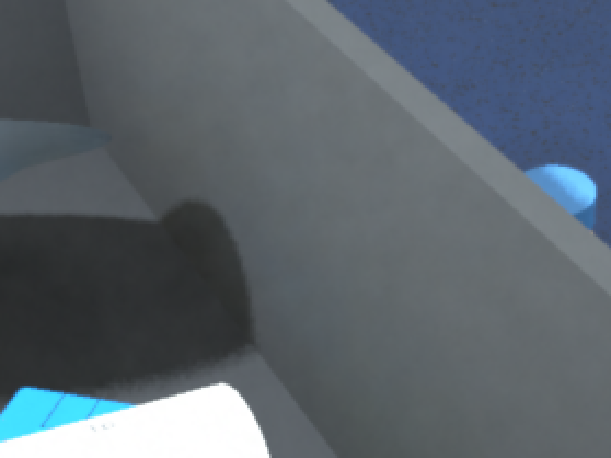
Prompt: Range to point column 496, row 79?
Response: 2089 mm or so.

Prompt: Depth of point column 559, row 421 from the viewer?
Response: 396 mm.

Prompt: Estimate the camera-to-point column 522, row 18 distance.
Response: Close to 2220 mm.

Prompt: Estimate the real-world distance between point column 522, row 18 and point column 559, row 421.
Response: 1884 mm

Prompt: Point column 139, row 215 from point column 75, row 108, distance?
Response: Roughly 87 mm.

